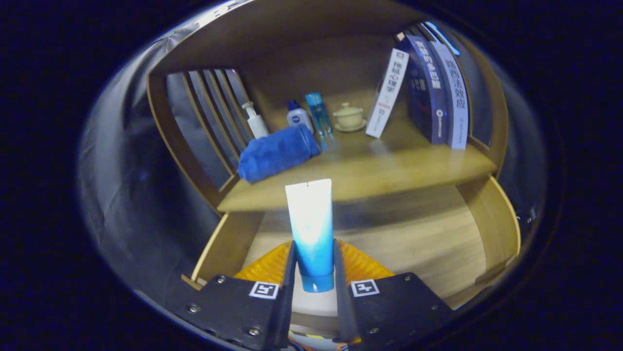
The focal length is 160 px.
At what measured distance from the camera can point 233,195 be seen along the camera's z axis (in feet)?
0.972

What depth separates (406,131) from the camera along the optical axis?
32.4 centimetres

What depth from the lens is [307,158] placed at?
0.317 metres

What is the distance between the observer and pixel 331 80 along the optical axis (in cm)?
37.7

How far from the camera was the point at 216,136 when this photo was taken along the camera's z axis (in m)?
0.304

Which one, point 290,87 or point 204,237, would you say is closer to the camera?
point 290,87

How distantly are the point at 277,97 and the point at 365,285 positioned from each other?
1.762 ft

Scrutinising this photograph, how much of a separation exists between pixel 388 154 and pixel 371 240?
0.178 metres

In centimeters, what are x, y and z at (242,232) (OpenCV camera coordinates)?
(-16.0, 12.8, 30.8)

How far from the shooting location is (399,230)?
24.3cm

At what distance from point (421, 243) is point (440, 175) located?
132mm

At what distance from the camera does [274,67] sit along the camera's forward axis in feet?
1.157

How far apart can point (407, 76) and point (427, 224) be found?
1.238ft

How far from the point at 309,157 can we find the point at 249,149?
132 millimetres

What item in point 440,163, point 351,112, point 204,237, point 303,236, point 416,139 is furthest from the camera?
point 204,237

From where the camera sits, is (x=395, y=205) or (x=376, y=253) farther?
(x=395, y=205)

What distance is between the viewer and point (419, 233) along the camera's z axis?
0.221 m

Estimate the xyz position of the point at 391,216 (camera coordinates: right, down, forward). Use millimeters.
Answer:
(145, 75, 276)

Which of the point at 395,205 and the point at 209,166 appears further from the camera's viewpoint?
the point at 209,166

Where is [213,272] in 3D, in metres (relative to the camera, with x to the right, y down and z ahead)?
(-0.192, 0.194, 0.205)

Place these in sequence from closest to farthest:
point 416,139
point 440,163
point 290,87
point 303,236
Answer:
1. point 303,236
2. point 440,163
3. point 416,139
4. point 290,87

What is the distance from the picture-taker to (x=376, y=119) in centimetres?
29.7

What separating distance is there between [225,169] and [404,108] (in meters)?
0.717
